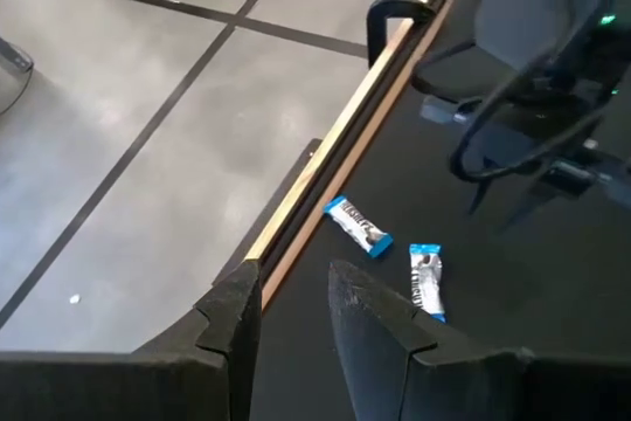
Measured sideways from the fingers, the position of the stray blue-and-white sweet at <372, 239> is 5 inches to the right.
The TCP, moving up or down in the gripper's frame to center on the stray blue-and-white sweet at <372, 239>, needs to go 5 inches down.
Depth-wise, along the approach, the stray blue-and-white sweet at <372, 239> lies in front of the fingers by 12 inches.
